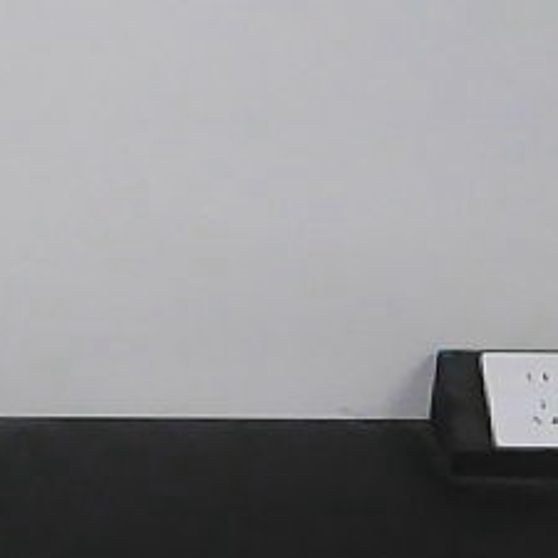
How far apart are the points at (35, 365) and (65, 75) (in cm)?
25.0
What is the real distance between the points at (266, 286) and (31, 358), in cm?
20.9
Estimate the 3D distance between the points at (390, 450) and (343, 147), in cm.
25.1
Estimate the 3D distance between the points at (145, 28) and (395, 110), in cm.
20.2
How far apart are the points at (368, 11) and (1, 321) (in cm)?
38.3
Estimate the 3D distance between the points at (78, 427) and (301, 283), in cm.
22.7
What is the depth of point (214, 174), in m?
0.962
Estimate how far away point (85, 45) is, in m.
0.920
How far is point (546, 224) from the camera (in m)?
0.981
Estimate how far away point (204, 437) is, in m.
1.033
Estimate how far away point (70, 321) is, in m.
1.021
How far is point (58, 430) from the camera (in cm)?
104.8
